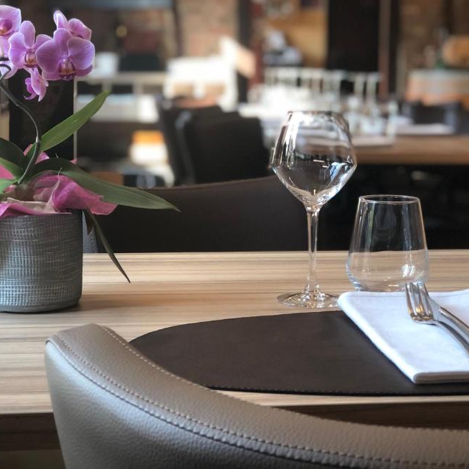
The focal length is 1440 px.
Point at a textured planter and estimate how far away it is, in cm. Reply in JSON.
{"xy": [31, 264], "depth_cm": 154.9}
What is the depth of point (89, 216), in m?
1.613
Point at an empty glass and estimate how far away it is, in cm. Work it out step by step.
Location: (314, 181)
Edge pixels: (310, 307), (315, 111)
Apparent size = sqrt((315 - 310)^2 + (307 - 111)^2) = 196 px
Physical size ≈ 22.6 cm
Distance = focal length * physical size / apparent size = 1440 * 22.6 / 196 = 166.0 cm
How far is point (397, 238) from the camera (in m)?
1.584
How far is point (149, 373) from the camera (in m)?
1.034
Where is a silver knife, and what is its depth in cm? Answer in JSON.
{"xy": [460, 330], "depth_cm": 142.7}
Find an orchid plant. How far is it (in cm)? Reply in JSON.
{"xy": [7, 158], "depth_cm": 157.7}
